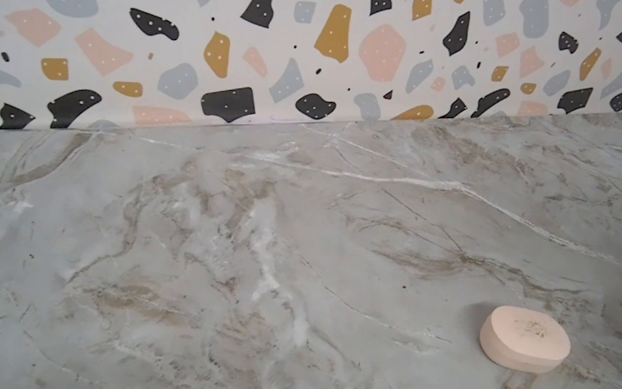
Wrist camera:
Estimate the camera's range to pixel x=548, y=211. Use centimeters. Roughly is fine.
47 centimeters.
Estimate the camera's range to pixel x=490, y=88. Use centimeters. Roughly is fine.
61 centimeters.
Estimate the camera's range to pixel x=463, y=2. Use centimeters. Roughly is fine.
52 centimeters.
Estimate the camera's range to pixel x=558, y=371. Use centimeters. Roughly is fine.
32 centimeters.
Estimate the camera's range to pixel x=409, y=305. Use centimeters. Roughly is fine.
34 centimeters.
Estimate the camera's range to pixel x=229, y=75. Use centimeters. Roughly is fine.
48 centimeters.
